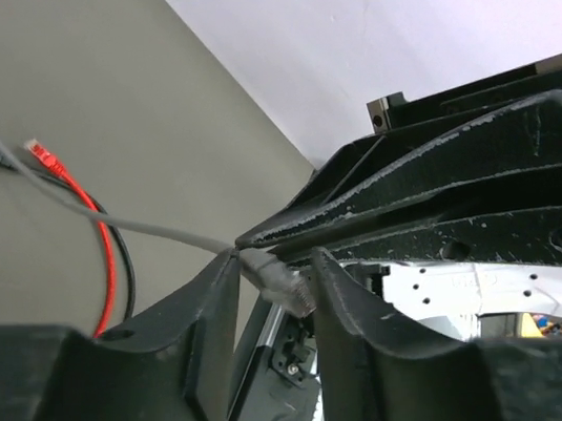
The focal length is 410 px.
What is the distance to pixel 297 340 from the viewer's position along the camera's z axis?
562 mm

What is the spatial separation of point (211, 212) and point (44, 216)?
206 mm

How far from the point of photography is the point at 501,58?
57.5 cm

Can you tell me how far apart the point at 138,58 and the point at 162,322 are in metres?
0.53

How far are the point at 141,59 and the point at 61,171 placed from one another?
21.5cm

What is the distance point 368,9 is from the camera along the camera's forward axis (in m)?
0.58

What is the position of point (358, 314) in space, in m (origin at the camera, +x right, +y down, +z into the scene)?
(0.016, 0.022, 0.086)

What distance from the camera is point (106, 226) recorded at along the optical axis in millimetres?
433

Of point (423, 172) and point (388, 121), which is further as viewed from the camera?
point (388, 121)

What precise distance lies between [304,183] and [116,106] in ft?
1.11

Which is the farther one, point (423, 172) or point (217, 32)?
point (217, 32)

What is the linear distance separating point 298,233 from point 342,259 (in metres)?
0.02

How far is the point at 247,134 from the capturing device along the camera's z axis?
2.117ft

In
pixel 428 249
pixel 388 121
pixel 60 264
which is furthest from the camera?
pixel 60 264

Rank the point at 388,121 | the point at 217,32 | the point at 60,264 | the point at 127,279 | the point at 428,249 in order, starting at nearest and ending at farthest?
the point at 428,249 < the point at 388,121 < the point at 60,264 < the point at 127,279 < the point at 217,32

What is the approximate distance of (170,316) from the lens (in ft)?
0.28

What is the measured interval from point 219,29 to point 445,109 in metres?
0.57

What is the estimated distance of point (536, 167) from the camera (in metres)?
0.13

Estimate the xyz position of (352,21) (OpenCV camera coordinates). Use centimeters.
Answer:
(10.5, -27.8, 59.8)

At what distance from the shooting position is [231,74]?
0.67 meters

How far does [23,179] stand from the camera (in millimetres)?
387

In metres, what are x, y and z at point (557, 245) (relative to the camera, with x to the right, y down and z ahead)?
(0.087, 0.011, 0.131)
